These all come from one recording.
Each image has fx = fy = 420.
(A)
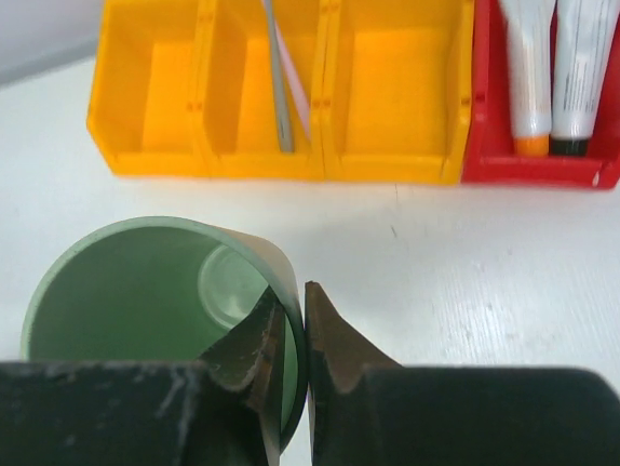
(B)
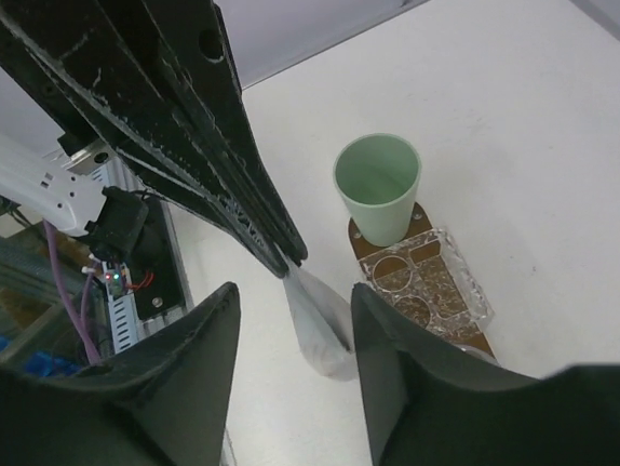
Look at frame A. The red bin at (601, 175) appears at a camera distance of 34 centimetres.
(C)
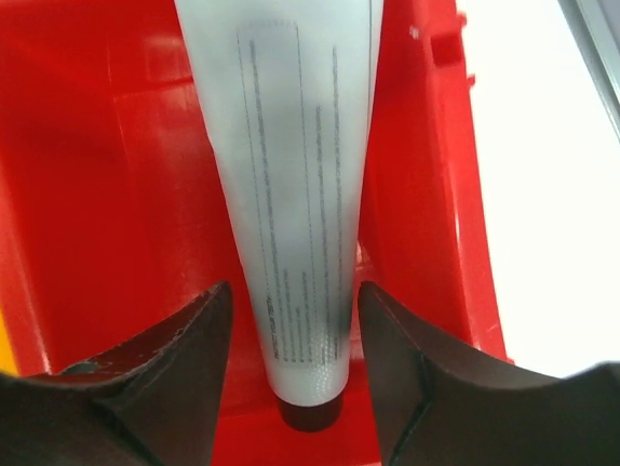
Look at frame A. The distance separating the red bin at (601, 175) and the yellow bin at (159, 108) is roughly 44 centimetres.
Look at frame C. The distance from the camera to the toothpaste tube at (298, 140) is 10 centimetres.
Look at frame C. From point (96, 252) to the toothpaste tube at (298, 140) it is 8 centimetres.
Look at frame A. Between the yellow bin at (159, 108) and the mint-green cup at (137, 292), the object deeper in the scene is the yellow bin.
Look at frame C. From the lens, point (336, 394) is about 15 centimetres away.
